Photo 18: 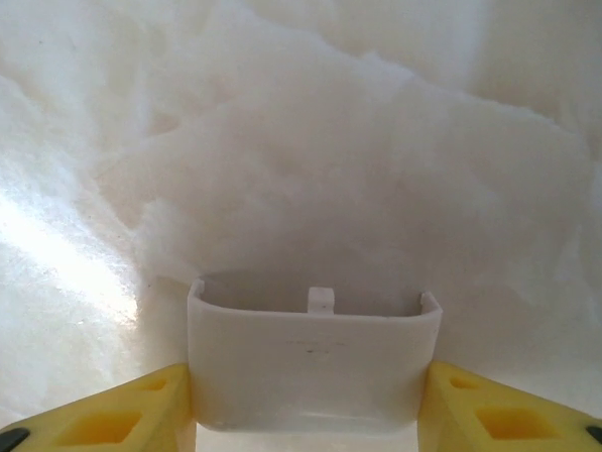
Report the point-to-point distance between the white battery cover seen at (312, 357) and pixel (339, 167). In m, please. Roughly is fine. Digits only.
0.04
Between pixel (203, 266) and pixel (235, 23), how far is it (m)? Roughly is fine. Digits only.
0.05
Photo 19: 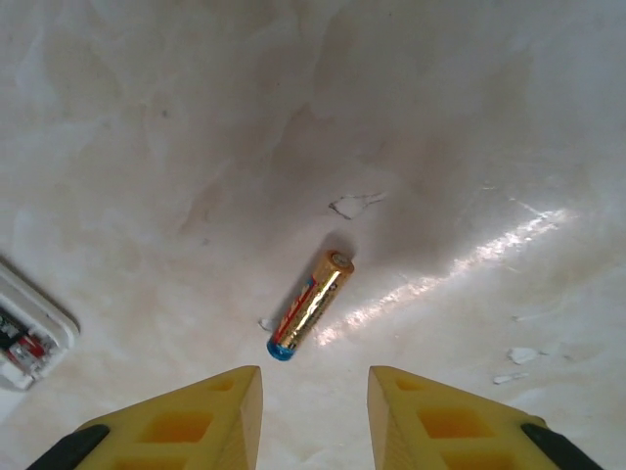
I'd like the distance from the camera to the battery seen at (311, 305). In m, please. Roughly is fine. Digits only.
0.12
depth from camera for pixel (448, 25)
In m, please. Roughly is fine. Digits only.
0.09
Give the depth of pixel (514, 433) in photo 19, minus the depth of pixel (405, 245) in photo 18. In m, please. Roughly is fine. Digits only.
-0.03
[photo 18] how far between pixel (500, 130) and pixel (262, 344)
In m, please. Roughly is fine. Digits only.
0.06
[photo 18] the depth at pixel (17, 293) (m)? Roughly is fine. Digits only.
0.09
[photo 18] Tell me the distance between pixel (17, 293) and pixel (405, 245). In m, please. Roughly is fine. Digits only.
0.09
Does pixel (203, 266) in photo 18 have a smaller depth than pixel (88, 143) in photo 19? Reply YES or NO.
YES
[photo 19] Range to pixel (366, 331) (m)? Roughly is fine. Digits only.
0.13
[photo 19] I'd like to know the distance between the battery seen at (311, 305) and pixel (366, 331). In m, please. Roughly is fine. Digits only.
0.02
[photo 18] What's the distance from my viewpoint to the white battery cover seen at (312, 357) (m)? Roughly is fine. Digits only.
0.08
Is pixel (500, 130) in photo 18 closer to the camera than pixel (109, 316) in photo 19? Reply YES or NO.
YES
